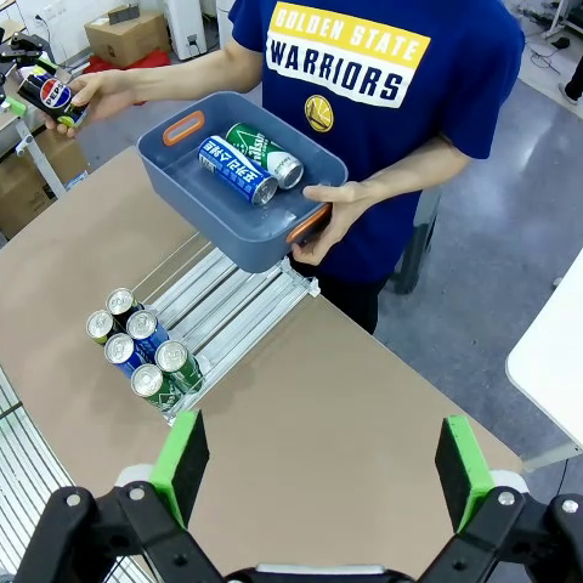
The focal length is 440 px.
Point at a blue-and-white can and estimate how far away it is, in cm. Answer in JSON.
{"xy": [222, 158], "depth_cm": 62.5}
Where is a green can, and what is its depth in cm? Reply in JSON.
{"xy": [244, 136], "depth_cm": 64.5}
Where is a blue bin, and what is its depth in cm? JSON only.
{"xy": [163, 148], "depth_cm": 64.1}
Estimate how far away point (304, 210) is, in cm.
64.9
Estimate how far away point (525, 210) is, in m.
2.085
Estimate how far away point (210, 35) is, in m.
2.823
